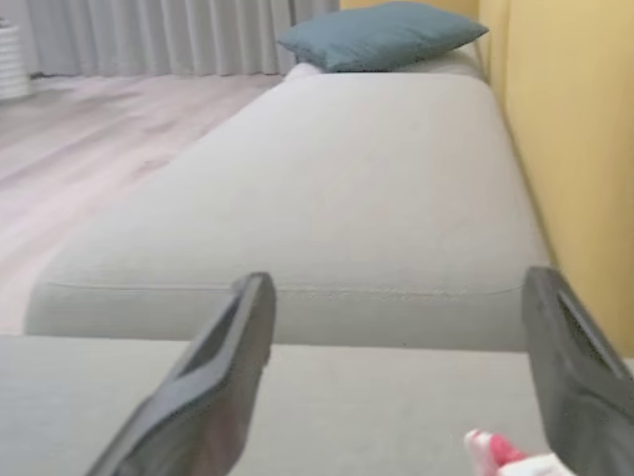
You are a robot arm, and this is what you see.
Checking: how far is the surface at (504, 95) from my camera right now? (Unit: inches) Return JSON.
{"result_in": 53.7}
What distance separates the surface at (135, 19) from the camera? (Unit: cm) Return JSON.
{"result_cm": 386.4}
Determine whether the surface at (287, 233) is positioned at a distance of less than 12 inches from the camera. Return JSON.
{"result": false}
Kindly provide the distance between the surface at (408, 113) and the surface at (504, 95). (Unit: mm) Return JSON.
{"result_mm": 374}
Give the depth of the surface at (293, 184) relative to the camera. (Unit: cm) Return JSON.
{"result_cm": 77.6}
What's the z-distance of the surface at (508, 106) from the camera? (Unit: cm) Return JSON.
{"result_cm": 128.6}
